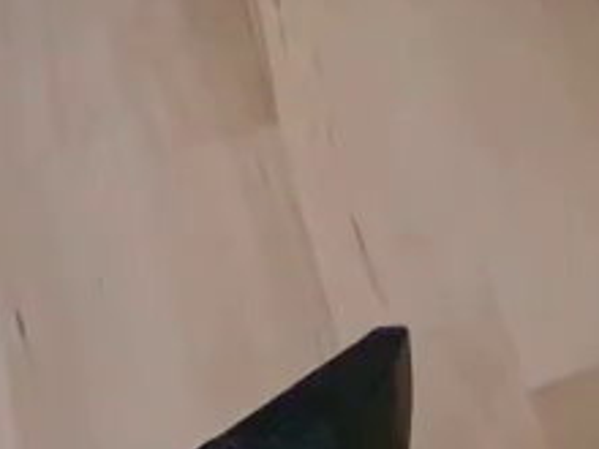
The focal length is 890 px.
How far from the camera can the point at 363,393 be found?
0.280 feet

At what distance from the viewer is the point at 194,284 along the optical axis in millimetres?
274

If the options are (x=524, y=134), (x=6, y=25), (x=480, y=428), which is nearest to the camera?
(x=480, y=428)

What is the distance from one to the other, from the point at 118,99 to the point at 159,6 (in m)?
0.036

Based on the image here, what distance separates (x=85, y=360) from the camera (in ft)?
0.897

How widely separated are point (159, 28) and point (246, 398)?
12.8cm

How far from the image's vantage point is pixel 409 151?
27.3 centimetres

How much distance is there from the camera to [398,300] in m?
0.258

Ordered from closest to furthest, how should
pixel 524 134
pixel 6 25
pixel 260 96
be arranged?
1. pixel 524 134
2. pixel 260 96
3. pixel 6 25

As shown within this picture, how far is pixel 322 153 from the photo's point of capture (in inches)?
11.02

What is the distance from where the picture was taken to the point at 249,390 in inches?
10.20

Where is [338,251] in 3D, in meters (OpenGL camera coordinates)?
(0.013, -0.008, -0.268)

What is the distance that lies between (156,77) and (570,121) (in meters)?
0.134

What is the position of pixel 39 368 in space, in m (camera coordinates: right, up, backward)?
(-0.071, -0.041, -0.276)

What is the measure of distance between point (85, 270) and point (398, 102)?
0.348 feet

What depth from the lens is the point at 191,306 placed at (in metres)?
0.272

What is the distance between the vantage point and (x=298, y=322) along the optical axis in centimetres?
26.3

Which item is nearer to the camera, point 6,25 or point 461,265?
point 461,265

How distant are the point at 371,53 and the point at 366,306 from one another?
0.084m

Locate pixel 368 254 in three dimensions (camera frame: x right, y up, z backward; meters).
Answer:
(0.021, -0.009, -0.265)

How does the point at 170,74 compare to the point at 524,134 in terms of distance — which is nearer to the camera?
the point at 524,134

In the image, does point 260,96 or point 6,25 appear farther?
point 6,25

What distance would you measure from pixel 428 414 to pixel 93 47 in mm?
164
